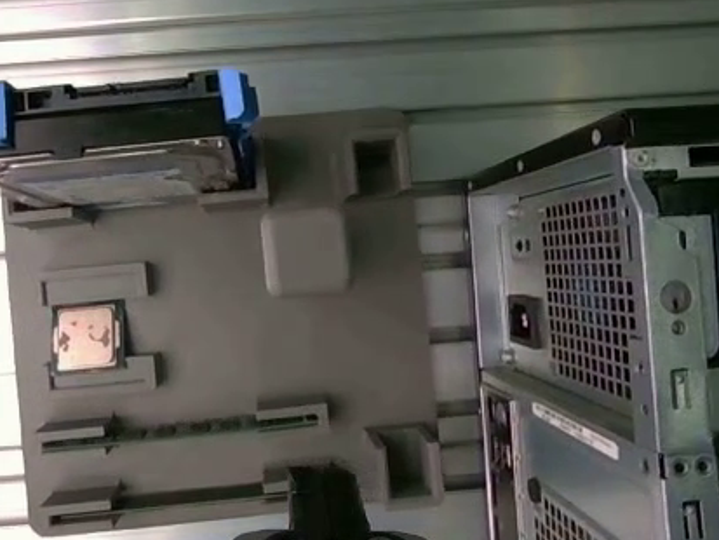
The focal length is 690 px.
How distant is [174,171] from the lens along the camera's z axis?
25.4 centimetres

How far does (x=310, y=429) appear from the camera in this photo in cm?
34.4

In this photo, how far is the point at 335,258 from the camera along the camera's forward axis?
227mm

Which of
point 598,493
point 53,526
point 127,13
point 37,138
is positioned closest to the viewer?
point 37,138

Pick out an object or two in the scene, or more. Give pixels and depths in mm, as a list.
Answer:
- hollow block [373,162]: 357 mm
- disk [82,138]: 207 mm
- grey holder [232,382]: 359 mm
- computer case [631,330]: 236 mm

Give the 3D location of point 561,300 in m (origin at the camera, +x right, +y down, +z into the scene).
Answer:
(0.085, 0.013, 0.306)

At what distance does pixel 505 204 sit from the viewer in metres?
0.357

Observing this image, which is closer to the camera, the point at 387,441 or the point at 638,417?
the point at 638,417

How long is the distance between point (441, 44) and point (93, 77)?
0.629 ft

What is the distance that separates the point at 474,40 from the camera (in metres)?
0.383

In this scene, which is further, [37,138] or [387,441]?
[387,441]

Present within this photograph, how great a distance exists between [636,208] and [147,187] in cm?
18.8

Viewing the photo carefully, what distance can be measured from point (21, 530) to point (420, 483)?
0.210m

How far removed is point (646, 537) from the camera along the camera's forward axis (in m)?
0.224

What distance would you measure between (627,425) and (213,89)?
0.581 ft

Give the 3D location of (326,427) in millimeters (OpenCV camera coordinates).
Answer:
(-17, 77, 344)

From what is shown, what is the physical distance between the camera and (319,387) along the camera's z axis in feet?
1.200

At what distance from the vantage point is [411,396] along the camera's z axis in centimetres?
37.4
